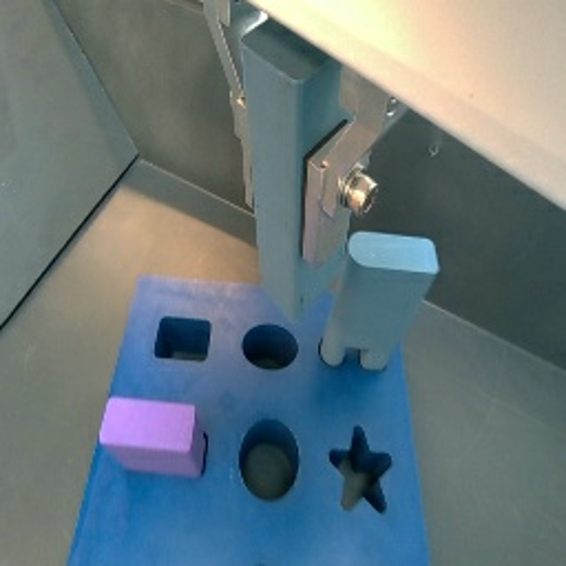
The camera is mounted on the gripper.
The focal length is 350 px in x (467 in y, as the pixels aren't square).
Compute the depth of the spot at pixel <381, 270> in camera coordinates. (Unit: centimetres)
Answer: 19.8 cm.
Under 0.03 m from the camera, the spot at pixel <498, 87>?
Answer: No.
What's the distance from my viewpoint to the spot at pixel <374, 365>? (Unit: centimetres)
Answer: 27.3 cm.
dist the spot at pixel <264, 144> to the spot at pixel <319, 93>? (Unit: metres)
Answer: 0.025 m.
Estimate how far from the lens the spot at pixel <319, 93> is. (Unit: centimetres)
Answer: 10.6 cm.
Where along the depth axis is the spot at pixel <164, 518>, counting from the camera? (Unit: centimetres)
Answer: 22.4 cm.
